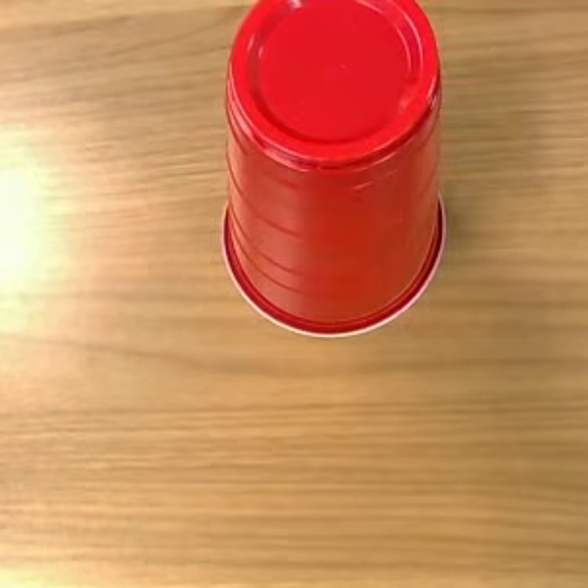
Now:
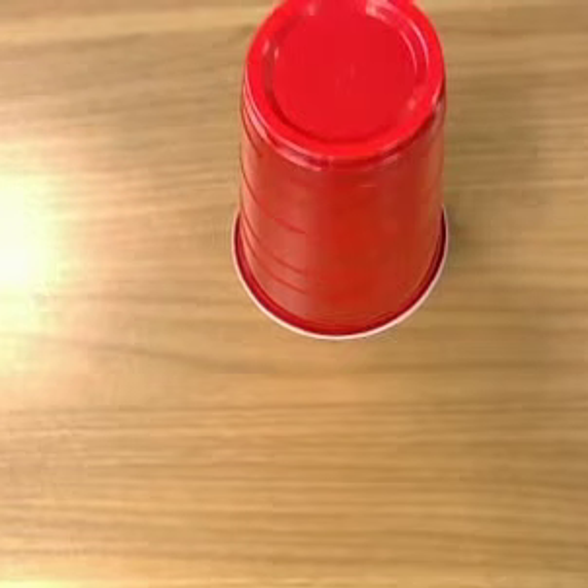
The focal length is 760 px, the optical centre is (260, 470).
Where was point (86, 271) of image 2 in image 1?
[72, 268]
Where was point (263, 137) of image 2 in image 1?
[249, 137]
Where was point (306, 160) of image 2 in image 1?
[294, 161]
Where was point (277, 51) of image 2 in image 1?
[262, 48]
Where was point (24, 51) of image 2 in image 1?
[3, 36]
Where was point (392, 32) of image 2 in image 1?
[384, 24]
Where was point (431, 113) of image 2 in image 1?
[426, 110]
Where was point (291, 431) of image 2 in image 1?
[284, 432]
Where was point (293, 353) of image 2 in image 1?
[285, 351]
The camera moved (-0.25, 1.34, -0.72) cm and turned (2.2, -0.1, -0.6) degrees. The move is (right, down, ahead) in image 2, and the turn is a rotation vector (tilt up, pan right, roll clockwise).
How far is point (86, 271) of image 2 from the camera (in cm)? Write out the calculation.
Match in image 1: (72, 268)
Lens distortion: small
Without the rotation = (72, 268) rotated by (-2.2, 0.1, 0.6) degrees = (77, 297)
Parallax in y = 297 - 271 = 26 px
Pixels from centre = 297 - 470 = -173 px
Depth = (focal length × move down - pixels from centre × move ahead) / parallax = (760 × 1.34 - (-173) × (-0.72)) / 26 = (1018.4 - 124.56) / 26 = 893.84 / 26 = 34.4 cm
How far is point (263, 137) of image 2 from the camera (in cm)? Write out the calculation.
Match in image 1: (249, 137)
Lens distortion: small
Without the rotation = (249, 137) rotated by (-2.2, 0.1, 0.6) degrees = (254, 171)
Parallax in y = 171 - 137 = 34 px
Pixels from centre = 171 - 470 = -299 px
Depth = (focal length × move down - pixels from centre × move ahead) / parallax = (760 × 1.34 - (-299) × (-0.72)) / 34 = (1018.4 - 215.28) / 34 = 803.12 / 34 = 23.6 cm
